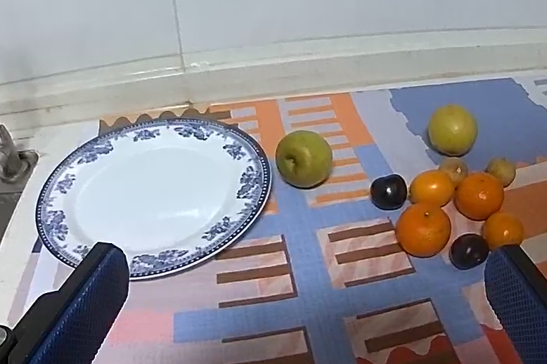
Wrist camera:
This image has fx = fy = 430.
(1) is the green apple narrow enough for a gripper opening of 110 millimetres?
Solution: Yes.
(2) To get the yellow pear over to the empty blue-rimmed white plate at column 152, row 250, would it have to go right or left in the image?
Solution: Left.
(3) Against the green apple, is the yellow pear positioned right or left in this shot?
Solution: Right.
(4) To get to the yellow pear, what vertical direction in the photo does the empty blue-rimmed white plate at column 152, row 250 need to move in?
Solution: Up.
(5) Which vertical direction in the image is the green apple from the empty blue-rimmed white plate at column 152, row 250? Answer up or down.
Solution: Up.
